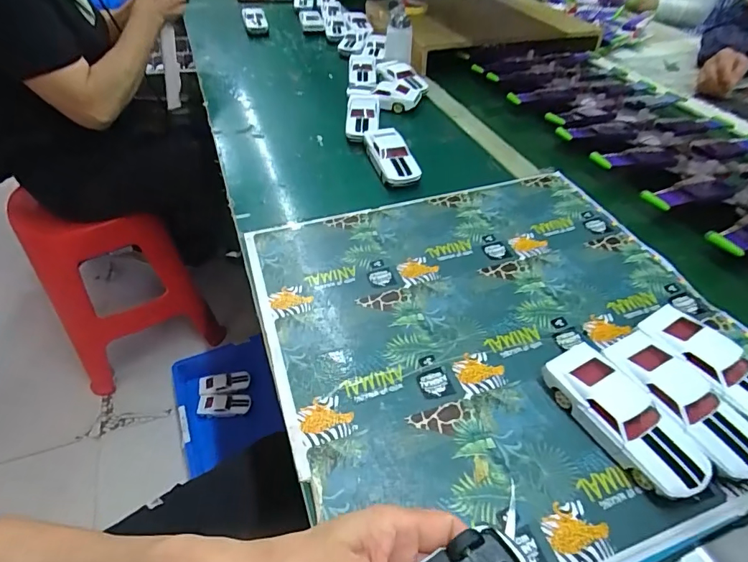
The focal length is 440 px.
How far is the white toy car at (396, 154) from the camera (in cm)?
64.0
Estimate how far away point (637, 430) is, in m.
0.334
